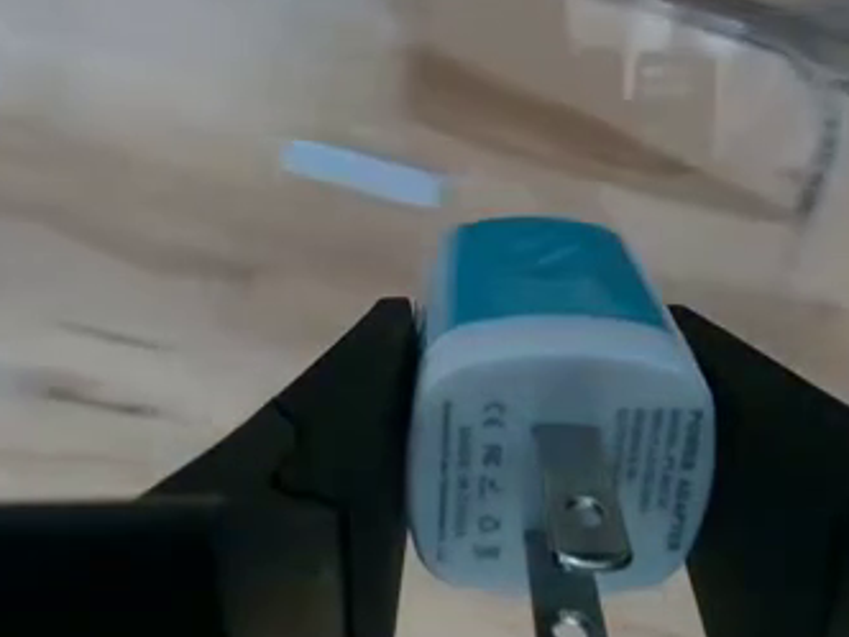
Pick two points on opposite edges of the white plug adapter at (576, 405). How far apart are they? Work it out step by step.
Actual span ≈ 2.9 cm
Edge pixels: (415, 405), (712, 405)
Span in the image = 712 - 415 = 297 px
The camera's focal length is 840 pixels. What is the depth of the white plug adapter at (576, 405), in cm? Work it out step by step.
Depth = focal length * actual span / span in the image = 840 * 2.9 / 297 = 8.2 cm
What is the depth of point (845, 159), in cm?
20.5
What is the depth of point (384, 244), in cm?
21.7
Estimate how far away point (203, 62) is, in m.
0.209
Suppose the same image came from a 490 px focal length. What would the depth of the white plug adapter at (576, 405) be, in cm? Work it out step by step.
Depth = focal length * actual span / span in the image = 490 * 2.9 / 297 = 4.8 cm
